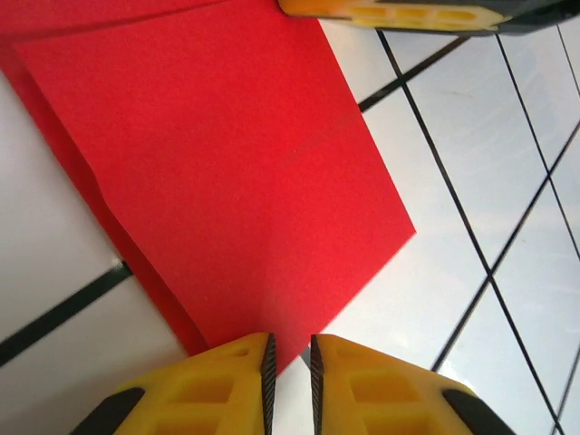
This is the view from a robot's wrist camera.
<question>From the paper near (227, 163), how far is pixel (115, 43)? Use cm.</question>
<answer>Close to 4 cm.</answer>
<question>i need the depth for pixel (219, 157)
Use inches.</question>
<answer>Roughly 4 in.</answer>
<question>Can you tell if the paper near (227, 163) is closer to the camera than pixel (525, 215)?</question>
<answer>yes</answer>
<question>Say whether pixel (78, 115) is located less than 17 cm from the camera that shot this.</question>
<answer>yes</answer>
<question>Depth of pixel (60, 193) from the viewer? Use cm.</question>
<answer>Around 7 cm.</answer>
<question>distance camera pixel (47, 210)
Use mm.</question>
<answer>Its depth is about 73 mm.</answer>
